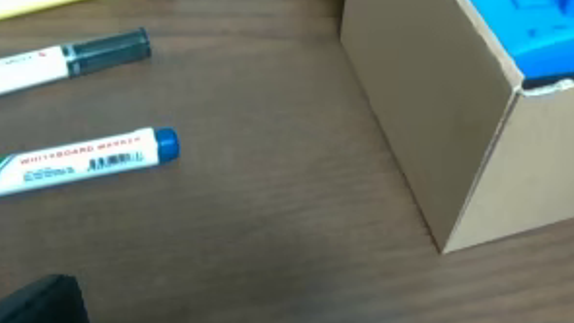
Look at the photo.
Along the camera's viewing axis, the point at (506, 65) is 7.1 inches out.
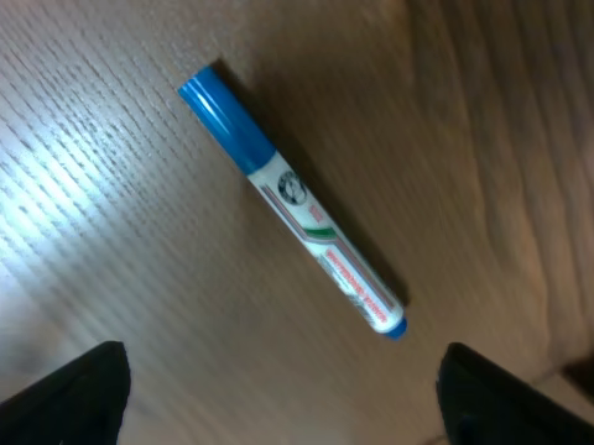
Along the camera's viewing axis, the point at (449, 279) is 7.5 inches out.
